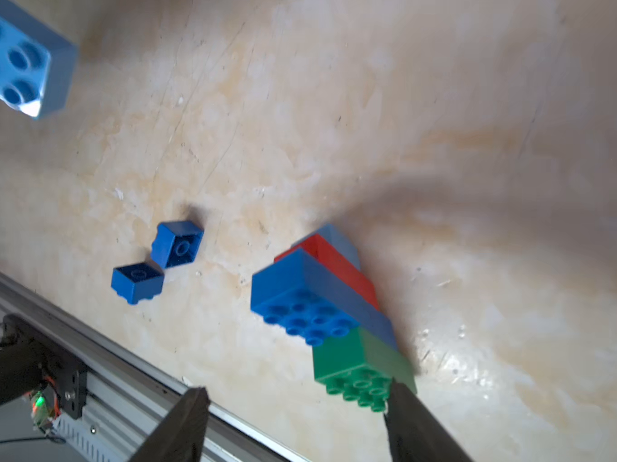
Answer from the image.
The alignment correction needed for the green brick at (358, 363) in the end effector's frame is 3.1 centimeters to the right and 2.9 centimeters down.
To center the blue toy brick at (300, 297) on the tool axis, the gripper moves 0.2 centimeters to the right and 0.4 centimeters up.
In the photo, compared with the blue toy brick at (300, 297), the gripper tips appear lower.
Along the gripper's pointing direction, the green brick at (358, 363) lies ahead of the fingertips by 4.4 centimeters.
